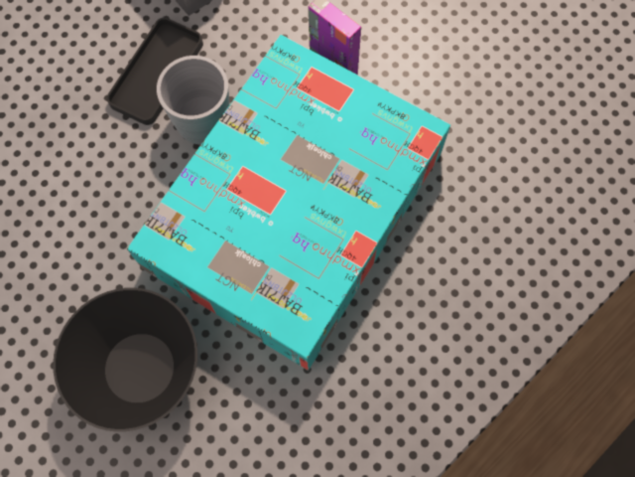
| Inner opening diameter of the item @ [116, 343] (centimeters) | 11.3 centimetres |
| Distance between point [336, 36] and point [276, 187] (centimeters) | 15.1 centimetres |
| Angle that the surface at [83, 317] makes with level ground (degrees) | 67 degrees |
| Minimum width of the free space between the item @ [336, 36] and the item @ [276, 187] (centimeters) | 1.5 centimetres |
